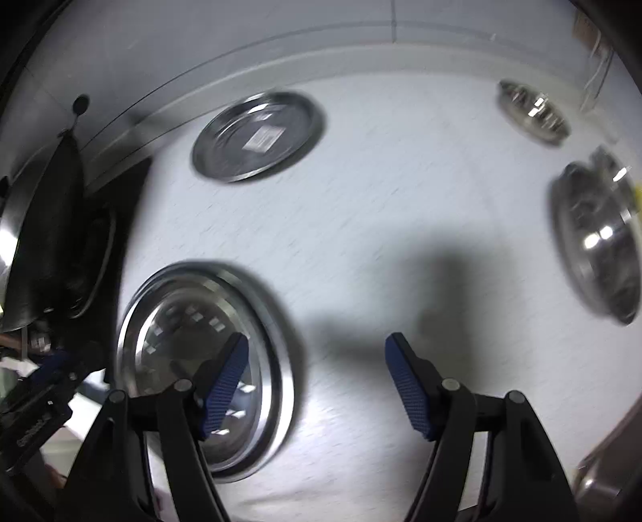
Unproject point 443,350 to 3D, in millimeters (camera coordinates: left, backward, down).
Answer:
(-98, -160, 61)

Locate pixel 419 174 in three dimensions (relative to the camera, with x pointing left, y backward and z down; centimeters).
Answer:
(-10.2, -20.8, -9.4)

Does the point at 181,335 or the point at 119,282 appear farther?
the point at 119,282

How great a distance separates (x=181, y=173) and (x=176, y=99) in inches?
7.01

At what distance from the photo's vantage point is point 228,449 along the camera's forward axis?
0.158 m

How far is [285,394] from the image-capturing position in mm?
173

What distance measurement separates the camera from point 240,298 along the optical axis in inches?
7.85

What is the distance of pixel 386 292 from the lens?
183 millimetres

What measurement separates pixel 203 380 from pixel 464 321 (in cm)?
18.2

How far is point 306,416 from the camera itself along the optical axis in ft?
0.543

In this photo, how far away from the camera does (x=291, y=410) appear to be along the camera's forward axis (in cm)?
16.9

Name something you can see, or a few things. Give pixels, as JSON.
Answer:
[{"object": "smaller steel bowl", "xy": [534, 111]}]

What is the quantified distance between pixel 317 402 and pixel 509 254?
210mm

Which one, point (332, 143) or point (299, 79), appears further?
point (299, 79)

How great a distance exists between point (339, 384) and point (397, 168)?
20.3cm

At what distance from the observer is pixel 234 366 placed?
9.2 cm

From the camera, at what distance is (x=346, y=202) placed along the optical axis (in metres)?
0.213

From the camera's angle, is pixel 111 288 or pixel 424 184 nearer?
pixel 424 184
